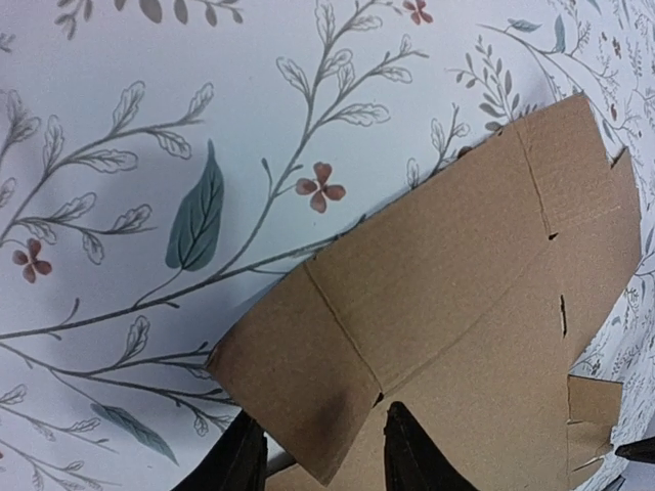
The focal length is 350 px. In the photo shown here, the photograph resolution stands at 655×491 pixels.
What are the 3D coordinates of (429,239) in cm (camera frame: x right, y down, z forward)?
(3.5, 0.0, 11.4)

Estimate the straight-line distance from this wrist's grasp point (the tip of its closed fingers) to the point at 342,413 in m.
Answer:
0.014

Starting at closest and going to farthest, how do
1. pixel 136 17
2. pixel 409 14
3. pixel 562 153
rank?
pixel 136 17 < pixel 409 14 < pixel 562 153

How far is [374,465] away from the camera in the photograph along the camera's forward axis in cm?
12.1

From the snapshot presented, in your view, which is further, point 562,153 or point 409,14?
point 562,153

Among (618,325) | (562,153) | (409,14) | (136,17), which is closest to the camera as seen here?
(136,17)

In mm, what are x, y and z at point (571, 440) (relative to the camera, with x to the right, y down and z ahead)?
(187, 152, 188)

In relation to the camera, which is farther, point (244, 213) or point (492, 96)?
point (492, 96)

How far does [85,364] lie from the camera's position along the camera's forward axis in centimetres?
8.2

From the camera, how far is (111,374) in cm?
8.5

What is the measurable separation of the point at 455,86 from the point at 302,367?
0.110 metres

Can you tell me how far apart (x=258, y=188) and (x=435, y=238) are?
0.061 meters

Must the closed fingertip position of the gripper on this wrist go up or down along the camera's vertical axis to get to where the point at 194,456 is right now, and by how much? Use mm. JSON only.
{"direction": "down", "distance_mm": 21}

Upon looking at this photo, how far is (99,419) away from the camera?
8.4 centimetres

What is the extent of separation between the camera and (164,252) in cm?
8.7

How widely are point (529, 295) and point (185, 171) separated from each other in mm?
147

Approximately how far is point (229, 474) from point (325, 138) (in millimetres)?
90

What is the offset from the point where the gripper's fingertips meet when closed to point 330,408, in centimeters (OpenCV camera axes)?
(0.1, 0.1, 1.0)

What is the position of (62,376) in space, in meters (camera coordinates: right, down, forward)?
(-0.079, 0.041, 0.079)

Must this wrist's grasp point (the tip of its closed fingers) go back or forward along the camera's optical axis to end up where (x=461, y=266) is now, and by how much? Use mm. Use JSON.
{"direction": "forward", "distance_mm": 27}

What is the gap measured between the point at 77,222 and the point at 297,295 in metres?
0.066

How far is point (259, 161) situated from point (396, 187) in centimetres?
4.4

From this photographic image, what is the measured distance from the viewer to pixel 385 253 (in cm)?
10.9

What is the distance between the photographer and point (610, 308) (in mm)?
182

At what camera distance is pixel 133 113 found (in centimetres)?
7.9

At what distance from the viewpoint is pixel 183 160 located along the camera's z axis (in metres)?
0.086

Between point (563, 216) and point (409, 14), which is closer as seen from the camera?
point (409, 14)
